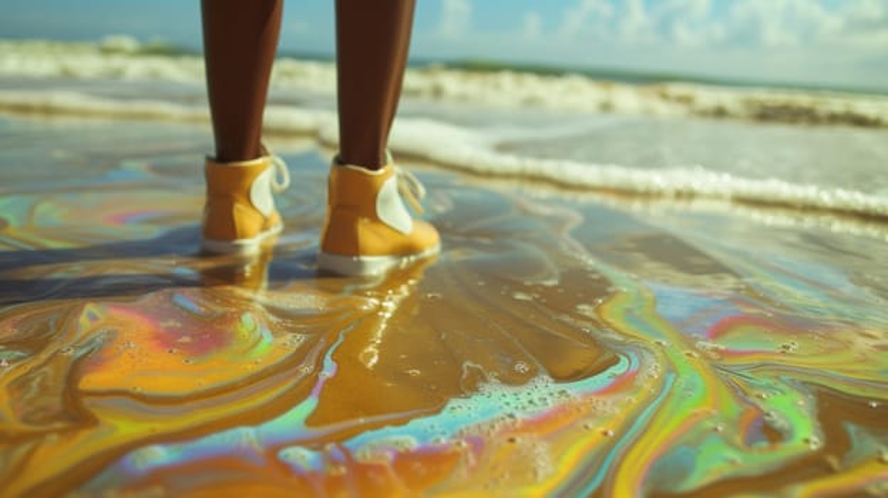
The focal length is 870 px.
What's the camera's distance to the white shoe sole located at (x=369, y=262)? Tell me briefly. The white shoe sole located at (x=369, y=262) lies at roughly 1.27 m from the camera.
